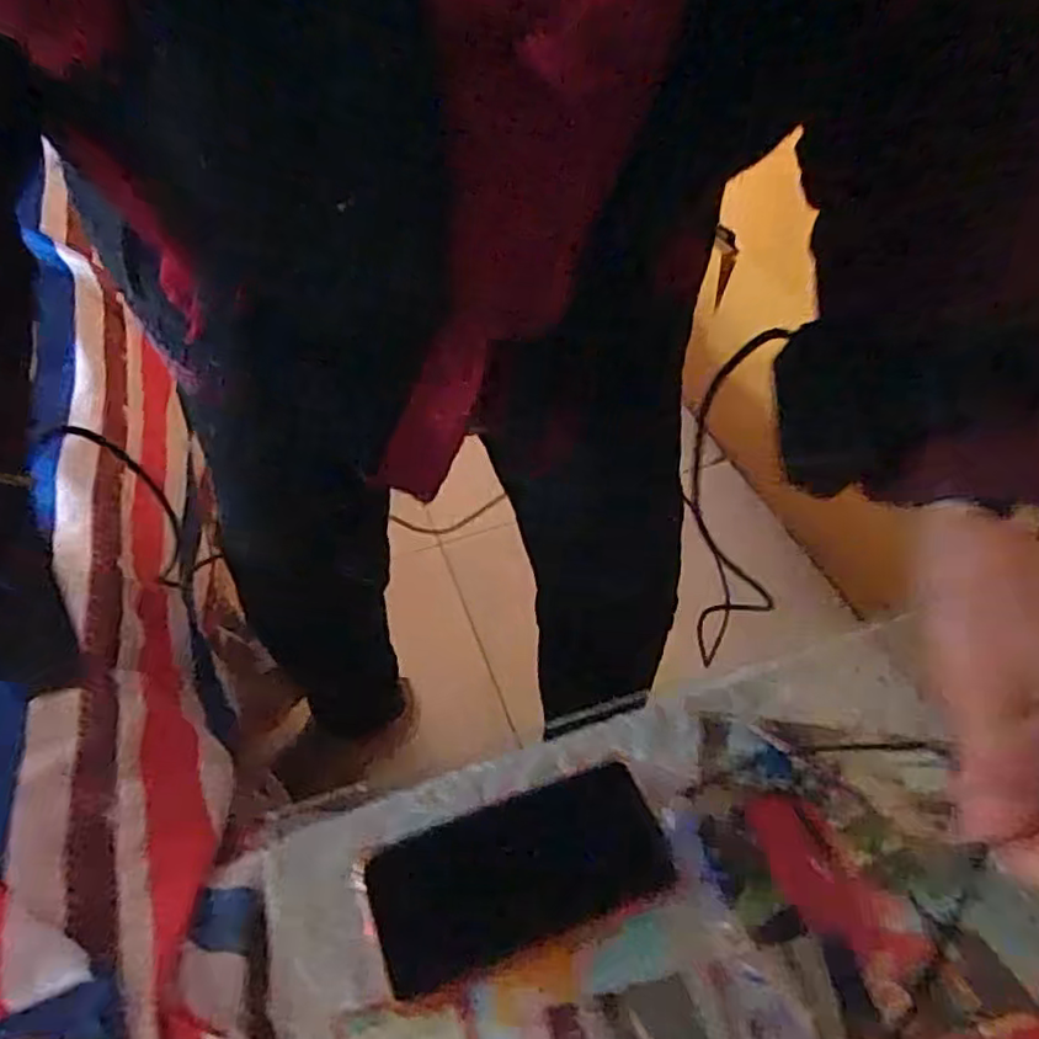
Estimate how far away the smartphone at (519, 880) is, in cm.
40.6
